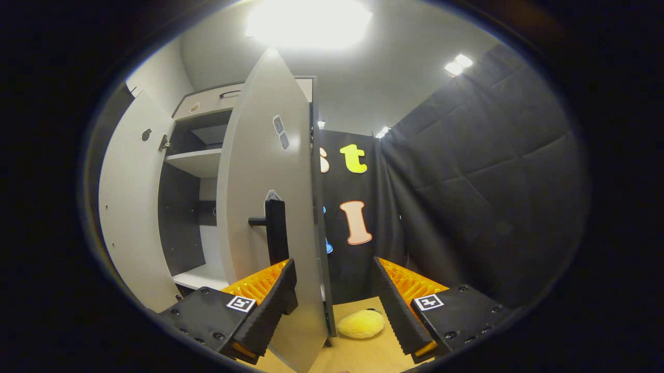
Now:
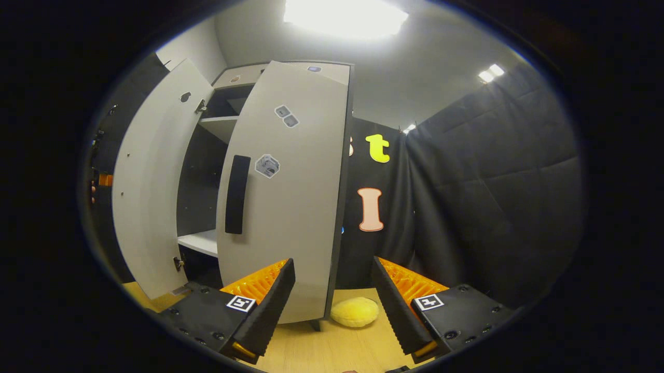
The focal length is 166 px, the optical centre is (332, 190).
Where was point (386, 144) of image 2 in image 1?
[361, 153]
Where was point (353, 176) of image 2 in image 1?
[331, 191]
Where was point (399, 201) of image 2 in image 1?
[383, 210]
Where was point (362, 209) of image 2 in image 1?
[347, 223]
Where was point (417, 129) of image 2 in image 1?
[391, 133]
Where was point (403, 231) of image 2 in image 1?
[392, 240]
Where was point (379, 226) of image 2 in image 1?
[368, 237]
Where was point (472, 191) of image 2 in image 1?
[456, 190]
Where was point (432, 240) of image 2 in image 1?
[424, 243]
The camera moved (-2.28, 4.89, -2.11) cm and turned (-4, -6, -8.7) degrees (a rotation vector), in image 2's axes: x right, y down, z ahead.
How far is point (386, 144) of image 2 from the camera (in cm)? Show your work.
In image 1: (361, 153)
Lens distortion: too large to triangulate
Depth by eye ≈ 119.0 cm
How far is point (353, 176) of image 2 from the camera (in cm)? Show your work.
In image 1: (331, 191)
Lens distortion: small
Corrected for the turn = (331, 191) rotated by (4, 6, 8.7) degrees = (349, 181)
Parallax in y = 181 - 176 = 5 px, too small to triangulate
Depth by eye ≈ 103.9 cm
